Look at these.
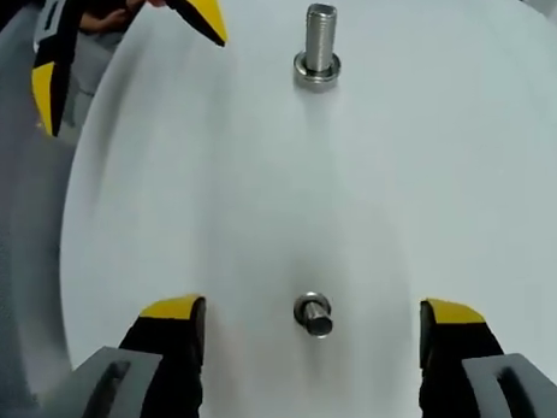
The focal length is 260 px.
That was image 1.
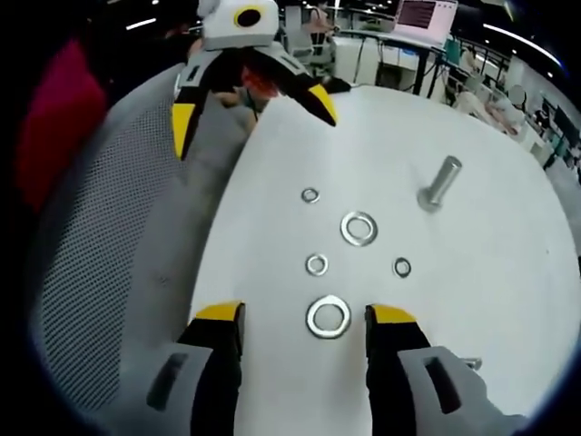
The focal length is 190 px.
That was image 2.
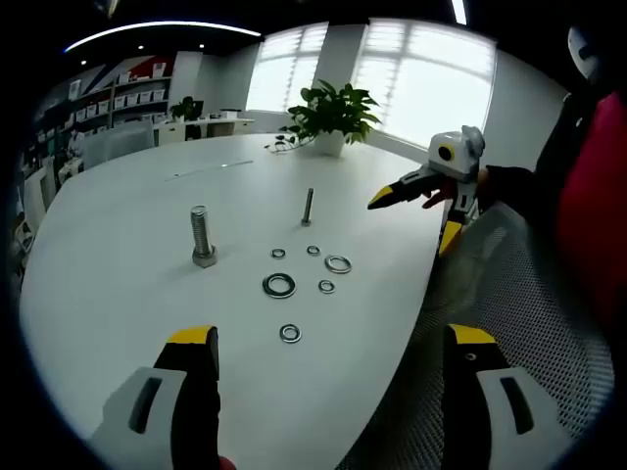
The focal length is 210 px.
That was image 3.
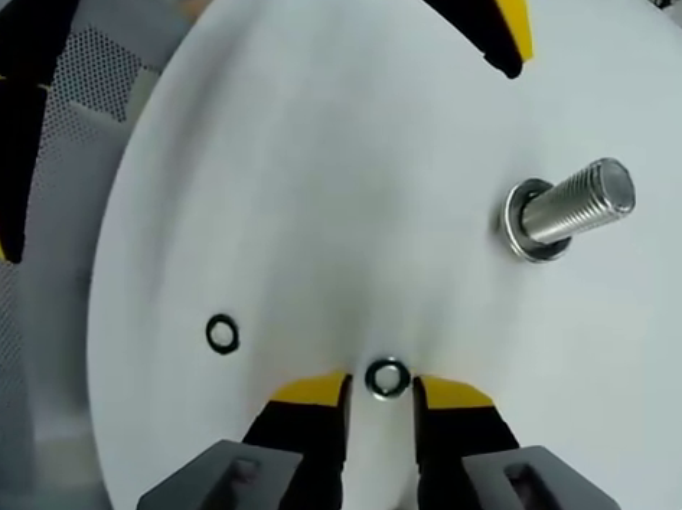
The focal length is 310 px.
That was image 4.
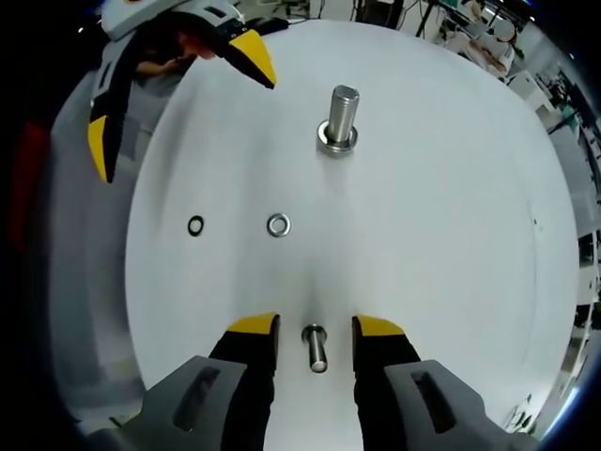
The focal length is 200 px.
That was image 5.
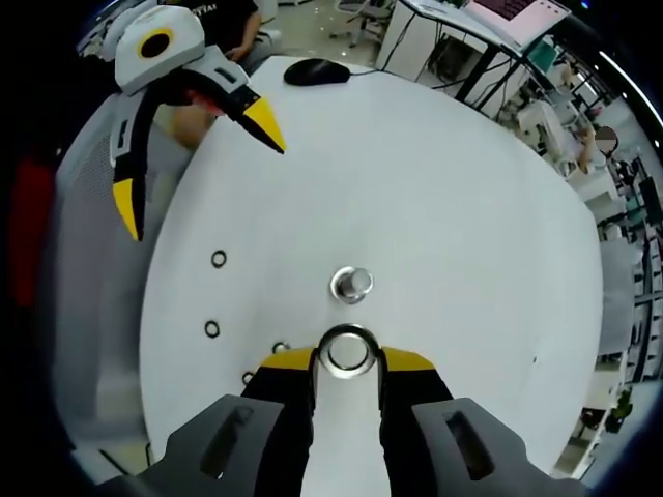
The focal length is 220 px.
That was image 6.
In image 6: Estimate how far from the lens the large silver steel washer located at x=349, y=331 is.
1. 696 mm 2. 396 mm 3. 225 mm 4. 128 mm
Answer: 4. 128 mm
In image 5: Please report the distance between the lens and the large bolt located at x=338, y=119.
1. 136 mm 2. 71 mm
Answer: 1. 136 mm
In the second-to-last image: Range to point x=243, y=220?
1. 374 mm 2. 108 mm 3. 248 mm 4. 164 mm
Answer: 4. 164 mm
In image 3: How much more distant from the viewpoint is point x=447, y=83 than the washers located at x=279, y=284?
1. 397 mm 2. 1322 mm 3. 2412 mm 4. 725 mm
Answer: 2. 1322 mm
